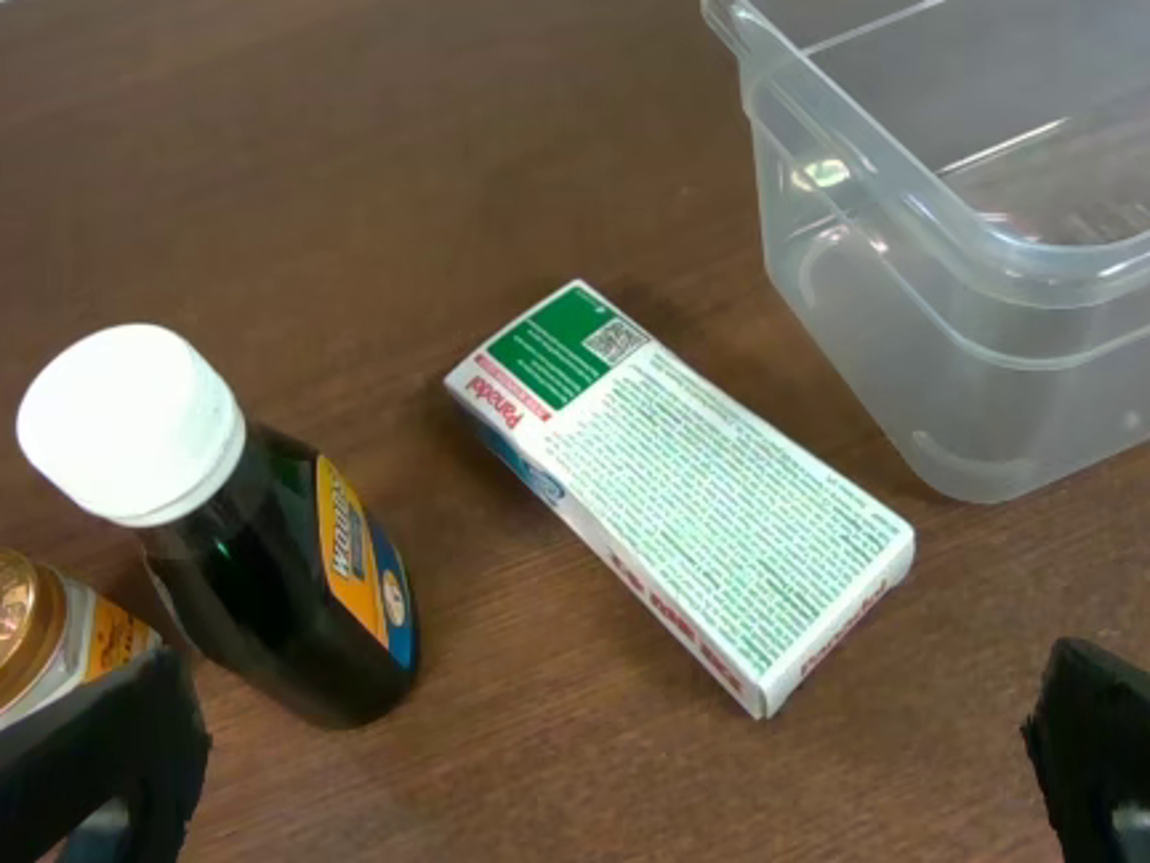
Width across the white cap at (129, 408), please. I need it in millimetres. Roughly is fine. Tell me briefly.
Around 35 mm across.

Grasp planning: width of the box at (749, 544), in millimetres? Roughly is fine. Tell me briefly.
I'd estimate 51 mm.

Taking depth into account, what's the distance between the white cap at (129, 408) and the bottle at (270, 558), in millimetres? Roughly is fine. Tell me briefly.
~39 mm

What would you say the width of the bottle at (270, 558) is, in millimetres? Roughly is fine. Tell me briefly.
It's about 41 mm across.

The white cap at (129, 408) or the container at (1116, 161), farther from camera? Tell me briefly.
It's the container.

